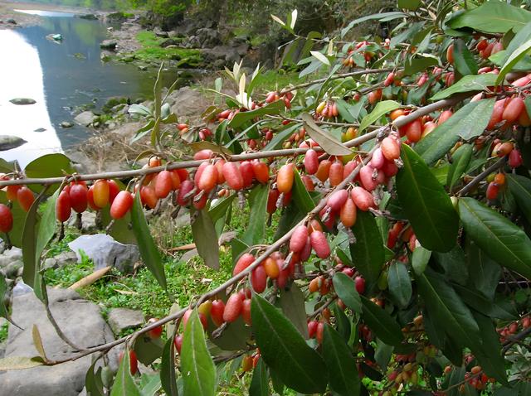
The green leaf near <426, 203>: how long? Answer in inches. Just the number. 3.1
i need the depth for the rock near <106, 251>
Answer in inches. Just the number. 81.3
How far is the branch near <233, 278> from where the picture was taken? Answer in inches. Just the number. 19.0
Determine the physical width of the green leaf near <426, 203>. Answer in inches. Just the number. 1.2
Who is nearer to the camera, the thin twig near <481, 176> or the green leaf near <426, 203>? green leaf
